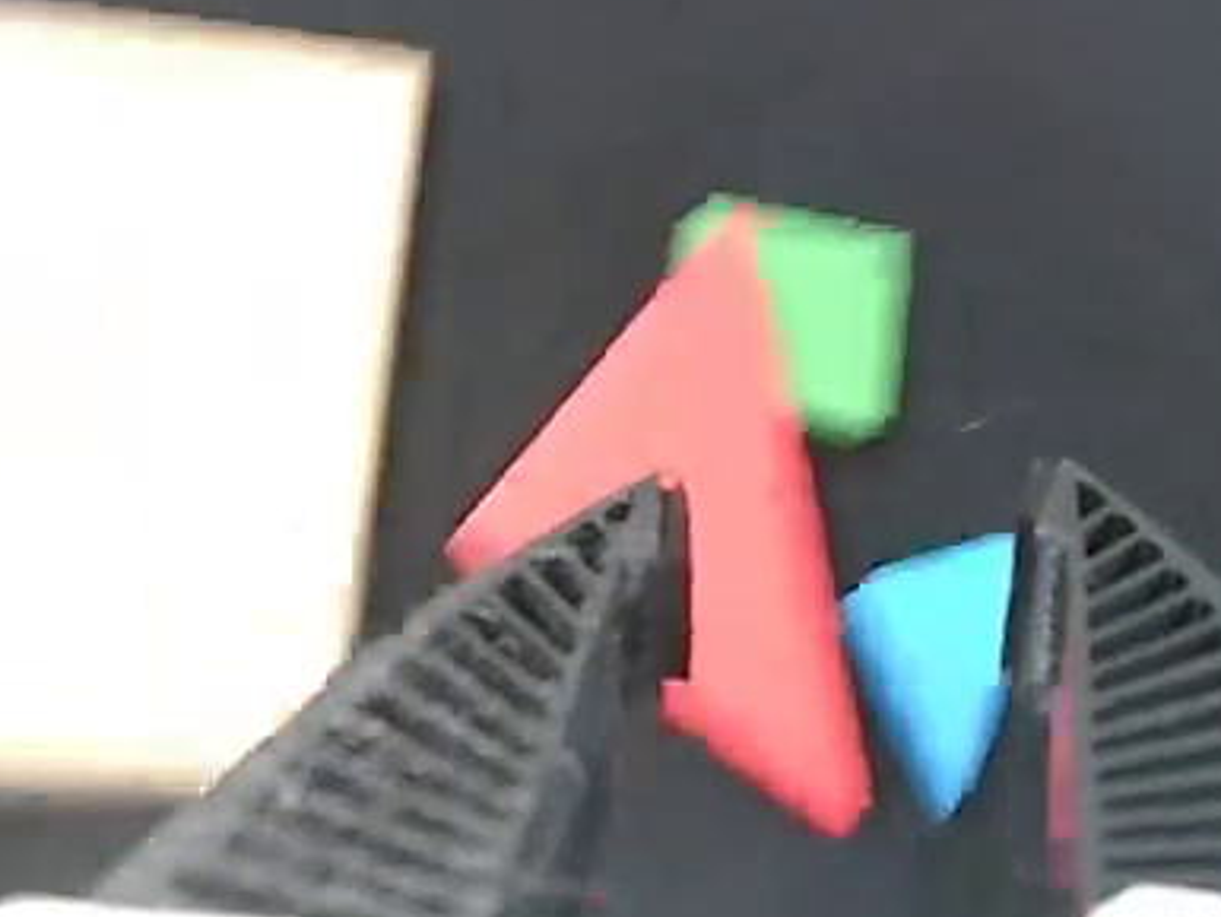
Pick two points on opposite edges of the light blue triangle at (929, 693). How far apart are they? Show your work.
Physical size ≈ 3.6 cm
Endpoints: (929, 550), (929, 820)
Apparent size = 820 - 550 = 270 px
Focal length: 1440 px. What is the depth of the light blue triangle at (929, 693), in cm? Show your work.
Distance from the camera = focal length * physical size / apparent size = 1440 * 3.6 / 270 = 19.2 cm
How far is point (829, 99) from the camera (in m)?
0.260
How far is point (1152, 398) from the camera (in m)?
0.238
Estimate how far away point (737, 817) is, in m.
0.193
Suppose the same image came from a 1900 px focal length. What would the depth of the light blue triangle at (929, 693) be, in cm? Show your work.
Distance from the camera = focal length * physical size / apparent size = 1900 * 3.6 / 270 = 25.3 cm
